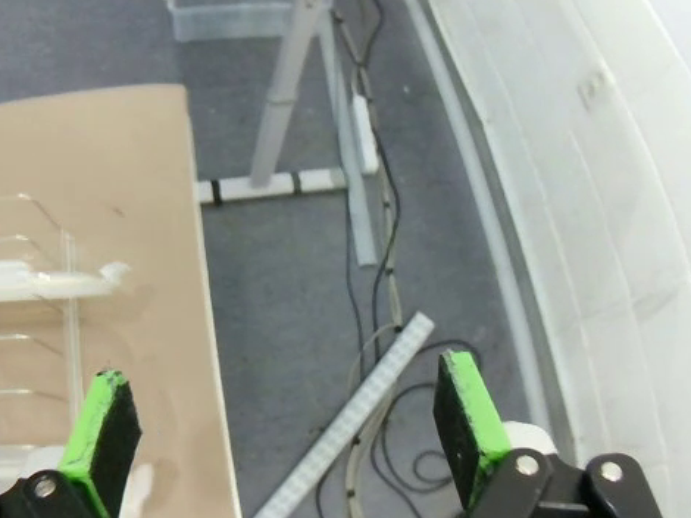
Q: So how far away from us is the spot at pixel column 274, row 209 in this picture? Use meters. Digits only.
A: 1.55
Q: Tell me how far into the scene the spot at pixel column 406, row 28 sits, measured from the camera. Use meters. Digits only.
A: 2.05
Q: The spot at pixel column 366, row 137: how much farther than the spot at pixel column 510, row 108? Use meters. Digits only.
A: 0.25
Q: From where this photo was taken, how far away is the spot at pixel column 512, row 489? Use meters. Digits only.
A: 0.09
